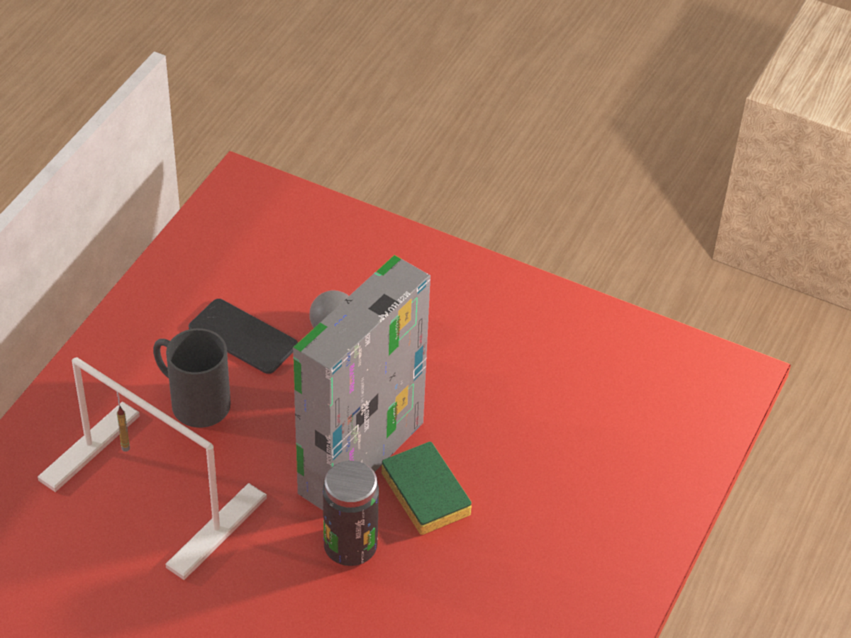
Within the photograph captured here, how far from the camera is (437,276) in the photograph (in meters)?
2.714

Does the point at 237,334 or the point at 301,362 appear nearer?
the point at 301,362

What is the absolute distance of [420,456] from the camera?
96.83 inches

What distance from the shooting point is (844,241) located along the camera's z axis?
11.877 ft

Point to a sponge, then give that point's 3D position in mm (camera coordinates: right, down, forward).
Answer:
[426,488], at (1, 218, 2426)

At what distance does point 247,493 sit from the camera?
2.430 meters

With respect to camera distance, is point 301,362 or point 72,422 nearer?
point 301,362

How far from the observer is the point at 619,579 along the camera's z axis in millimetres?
2374

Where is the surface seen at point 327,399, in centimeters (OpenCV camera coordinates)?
(-11.7, 9.6, 225.2)

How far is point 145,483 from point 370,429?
1.010 feet

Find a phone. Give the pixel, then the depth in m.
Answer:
[246, 335], 2.615 m

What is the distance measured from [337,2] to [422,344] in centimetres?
208.6

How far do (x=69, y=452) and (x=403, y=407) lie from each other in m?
0.442

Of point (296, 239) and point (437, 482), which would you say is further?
point (296, 239)

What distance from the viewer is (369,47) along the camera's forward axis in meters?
4.229

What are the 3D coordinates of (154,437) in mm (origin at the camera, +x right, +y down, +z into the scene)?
(-359, 157, 2502)

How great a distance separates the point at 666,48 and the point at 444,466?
204.6cm

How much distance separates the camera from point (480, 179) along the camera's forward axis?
3.955 metres

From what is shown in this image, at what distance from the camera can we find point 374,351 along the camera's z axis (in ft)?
7.504
